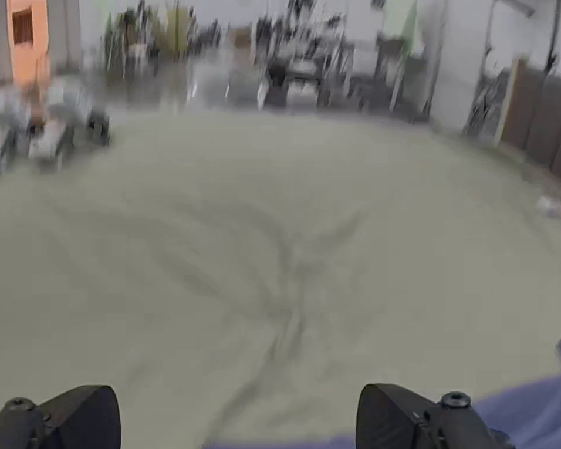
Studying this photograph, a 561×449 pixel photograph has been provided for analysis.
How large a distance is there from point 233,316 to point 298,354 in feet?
0.27

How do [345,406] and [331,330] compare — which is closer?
[345,406]

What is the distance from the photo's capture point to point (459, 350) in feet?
1.08

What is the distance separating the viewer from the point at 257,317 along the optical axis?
346mm

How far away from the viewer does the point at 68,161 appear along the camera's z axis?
653 millimetres

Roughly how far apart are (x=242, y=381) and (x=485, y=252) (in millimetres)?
455

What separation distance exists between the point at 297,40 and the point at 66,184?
13.003 ft

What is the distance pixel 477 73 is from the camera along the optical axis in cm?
241.7

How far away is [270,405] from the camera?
0.858 ft

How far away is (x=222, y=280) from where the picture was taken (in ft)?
1.27

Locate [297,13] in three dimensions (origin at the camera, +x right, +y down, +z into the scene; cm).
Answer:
(27.8, -258.1, 356.6)

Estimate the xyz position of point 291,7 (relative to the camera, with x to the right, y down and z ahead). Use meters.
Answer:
(0.213, -2.688, 3.595)

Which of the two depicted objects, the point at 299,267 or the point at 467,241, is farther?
the point at 467,241

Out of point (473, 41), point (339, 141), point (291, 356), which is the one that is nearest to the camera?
point (291, 356)

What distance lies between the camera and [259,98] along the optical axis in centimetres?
364.8

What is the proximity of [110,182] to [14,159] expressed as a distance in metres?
0.38

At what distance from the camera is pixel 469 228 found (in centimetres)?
56.6

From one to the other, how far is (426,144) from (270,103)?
9.097ft

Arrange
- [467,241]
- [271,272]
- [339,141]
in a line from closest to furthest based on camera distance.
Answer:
[271,272] < [467,241] < [339,141]

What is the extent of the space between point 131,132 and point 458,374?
2.962 feet

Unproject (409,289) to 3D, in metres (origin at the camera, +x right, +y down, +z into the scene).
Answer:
(0.170, 0.082, 0.410)

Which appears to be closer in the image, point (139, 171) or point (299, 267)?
point (299, 267)

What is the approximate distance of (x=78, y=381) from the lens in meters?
0.24
